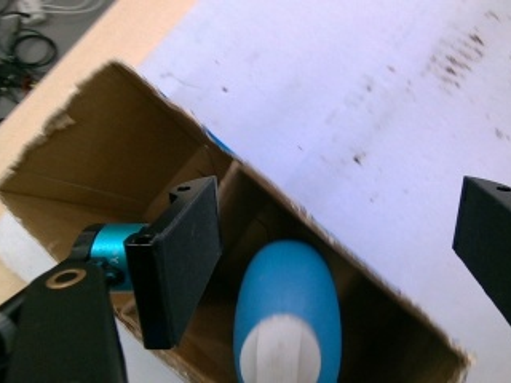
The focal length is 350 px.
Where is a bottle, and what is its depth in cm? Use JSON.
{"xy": [289, 300], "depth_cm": 15.6}
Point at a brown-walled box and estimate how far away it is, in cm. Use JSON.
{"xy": [72, 174], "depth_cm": 23.1}
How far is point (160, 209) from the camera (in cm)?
35.1
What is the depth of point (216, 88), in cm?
35.9
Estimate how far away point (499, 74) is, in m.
0.35
